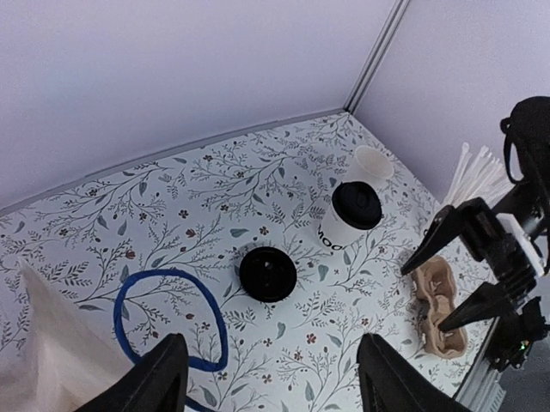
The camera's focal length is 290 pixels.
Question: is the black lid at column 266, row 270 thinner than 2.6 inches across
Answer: no

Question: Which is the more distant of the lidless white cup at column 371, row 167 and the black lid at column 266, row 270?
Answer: the lidless white cup

